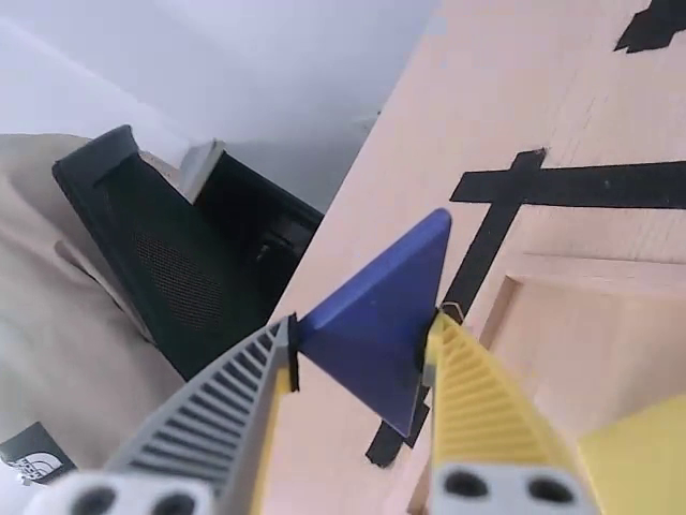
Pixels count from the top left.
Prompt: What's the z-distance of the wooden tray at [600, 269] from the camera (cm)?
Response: 17.3 cm

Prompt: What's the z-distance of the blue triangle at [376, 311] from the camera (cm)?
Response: 11.9 cm

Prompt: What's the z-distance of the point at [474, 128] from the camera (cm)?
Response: 28.9 cm

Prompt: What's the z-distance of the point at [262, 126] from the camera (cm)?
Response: 107.8 cm

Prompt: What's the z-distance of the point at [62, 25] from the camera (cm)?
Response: 94.4 cm

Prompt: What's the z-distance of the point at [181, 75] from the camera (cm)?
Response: 99.7 cm

